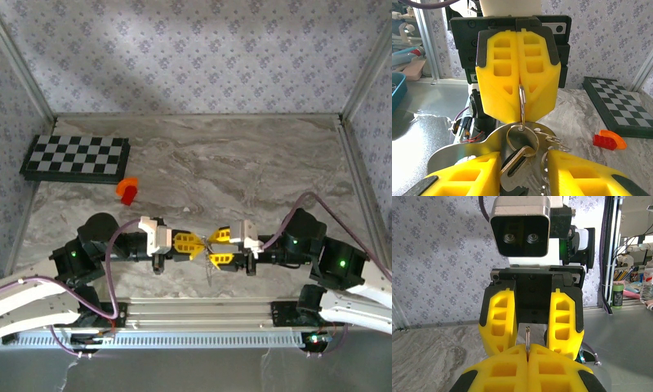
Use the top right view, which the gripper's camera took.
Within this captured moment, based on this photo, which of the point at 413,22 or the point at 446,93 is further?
the point at 413,22

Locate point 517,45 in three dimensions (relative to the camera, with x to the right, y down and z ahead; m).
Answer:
(-0.003, -0.035, 0.104)

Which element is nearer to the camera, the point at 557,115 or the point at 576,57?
the point at 557,115

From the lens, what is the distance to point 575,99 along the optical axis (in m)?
0.71

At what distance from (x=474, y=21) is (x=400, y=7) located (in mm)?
1141

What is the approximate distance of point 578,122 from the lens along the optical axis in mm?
594

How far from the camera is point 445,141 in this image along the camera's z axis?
0.47m

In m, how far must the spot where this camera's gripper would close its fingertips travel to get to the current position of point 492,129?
0.42

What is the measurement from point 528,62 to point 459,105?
565 mm

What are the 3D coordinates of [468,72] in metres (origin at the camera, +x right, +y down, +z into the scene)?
(-0.054, -0.025, 0.157)

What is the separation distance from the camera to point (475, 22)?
125mm

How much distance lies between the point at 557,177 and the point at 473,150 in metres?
0.05

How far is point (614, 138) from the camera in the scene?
519mm

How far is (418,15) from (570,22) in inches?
25.86

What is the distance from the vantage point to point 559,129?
1.828ft

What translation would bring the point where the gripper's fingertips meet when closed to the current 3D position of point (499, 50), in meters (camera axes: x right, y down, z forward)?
(-0.016, -0.066, 0.008)

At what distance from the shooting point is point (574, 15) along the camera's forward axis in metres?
0.64

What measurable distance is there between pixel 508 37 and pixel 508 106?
0.05 metres

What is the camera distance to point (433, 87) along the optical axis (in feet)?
2.22

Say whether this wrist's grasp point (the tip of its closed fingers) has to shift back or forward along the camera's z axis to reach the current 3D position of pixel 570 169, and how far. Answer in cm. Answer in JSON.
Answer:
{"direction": "back", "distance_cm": 2.4}

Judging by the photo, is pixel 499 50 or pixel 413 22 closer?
pixel 499 50

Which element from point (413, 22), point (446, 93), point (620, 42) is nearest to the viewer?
point (446, 93)

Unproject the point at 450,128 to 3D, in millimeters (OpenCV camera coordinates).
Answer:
(-232, 97, 507)

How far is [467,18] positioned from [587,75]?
0.79 metres

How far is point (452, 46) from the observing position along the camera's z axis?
26.56 inches

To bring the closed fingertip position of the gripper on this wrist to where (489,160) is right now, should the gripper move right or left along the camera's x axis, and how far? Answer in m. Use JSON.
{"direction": "left", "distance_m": 0.018}

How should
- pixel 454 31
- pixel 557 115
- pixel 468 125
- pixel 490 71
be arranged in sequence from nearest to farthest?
pixel 490 71, pixel 454 31, pixel 468 125, pixel 557 115
